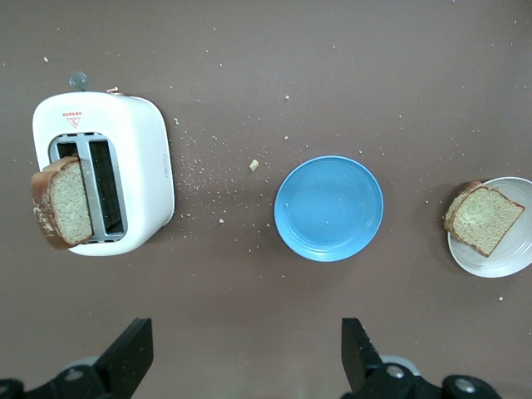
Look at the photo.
> does the gripper need to shift right to line up with the toaster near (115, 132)
Return a boolean.
false
> Please tell me the depth of the toaster as seen from the camera. I need it in millimetres. Roughly is fine.
411 millimetres
> Determine the vertical component, in the gripper camera image, of the toaster's offset from the gripper's pointing line. I need it in millimetres. Roughly is fine.
131 millimetres up
